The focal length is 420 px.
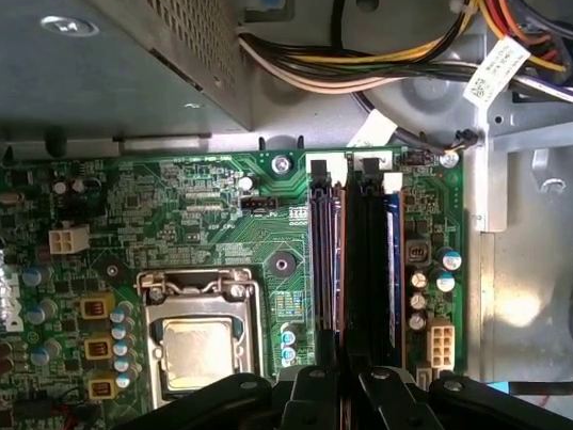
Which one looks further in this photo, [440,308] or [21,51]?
[440,308]

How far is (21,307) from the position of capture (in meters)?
0.192

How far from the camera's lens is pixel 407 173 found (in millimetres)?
179

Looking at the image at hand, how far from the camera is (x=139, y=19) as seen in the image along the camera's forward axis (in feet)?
0.199

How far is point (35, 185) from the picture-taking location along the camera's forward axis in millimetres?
186

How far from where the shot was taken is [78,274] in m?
0.189

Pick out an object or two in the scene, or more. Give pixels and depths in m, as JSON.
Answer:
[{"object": "metal-framed processor socket", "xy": [200, 346], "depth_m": 0.186}, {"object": "perforated grey power supply box", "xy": [104, 42], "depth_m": 0.060}]

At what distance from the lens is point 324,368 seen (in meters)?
0.123

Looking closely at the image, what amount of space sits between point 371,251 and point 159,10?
0.117 meters

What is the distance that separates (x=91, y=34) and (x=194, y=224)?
0.132 m

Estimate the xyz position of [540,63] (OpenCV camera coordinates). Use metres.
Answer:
(0.094, -0.056, 0.150)

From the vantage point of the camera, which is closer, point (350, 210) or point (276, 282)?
point (350, 210)

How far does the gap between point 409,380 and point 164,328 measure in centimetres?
11.1

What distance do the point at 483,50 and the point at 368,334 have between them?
13.0 cm

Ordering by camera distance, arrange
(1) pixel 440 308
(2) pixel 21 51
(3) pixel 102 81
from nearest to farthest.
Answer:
(2) pixel 21 51 < (3) pixel 102 81 < (1) pixel 440 308

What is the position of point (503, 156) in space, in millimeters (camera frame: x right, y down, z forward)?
(96, -26, 181)

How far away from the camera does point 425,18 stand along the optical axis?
0.597 ft

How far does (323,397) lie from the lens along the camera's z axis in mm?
100
